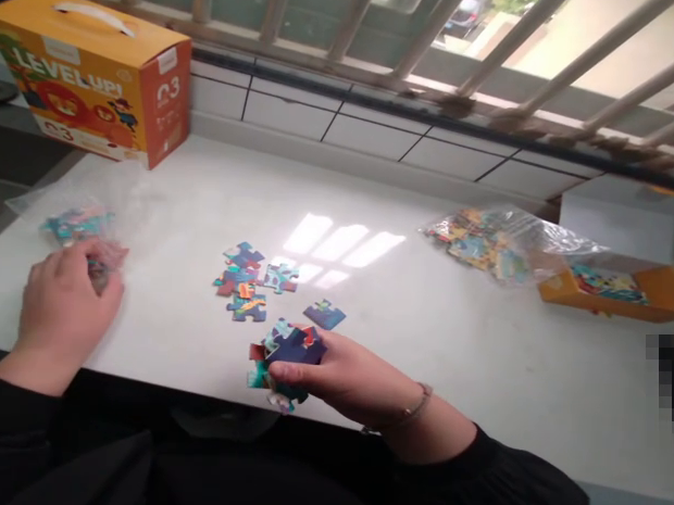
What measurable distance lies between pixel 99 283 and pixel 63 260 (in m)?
0.08

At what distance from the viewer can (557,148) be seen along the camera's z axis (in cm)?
60.1

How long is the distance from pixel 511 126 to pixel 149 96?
511mm

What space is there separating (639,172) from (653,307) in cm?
28.5

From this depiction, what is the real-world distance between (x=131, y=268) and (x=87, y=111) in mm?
291

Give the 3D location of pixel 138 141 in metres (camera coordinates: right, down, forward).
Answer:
(-0.281, -0.212, 0.439)

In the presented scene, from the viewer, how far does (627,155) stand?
0.60 m

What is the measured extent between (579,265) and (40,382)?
2.515ft

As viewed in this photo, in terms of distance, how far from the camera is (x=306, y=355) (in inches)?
13.28

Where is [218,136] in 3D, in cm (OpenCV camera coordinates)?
(-21.1, -27.9, 57.9)

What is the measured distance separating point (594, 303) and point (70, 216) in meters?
0.81

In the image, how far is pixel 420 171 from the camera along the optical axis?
665mm

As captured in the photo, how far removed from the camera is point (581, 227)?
0.66m

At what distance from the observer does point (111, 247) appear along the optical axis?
359 mm

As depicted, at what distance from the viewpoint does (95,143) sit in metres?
0.46

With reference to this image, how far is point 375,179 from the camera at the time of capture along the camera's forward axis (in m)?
0.67

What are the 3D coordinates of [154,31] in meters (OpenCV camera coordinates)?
(-0.217, -0.357, 0.361)

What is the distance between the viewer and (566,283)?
620mm
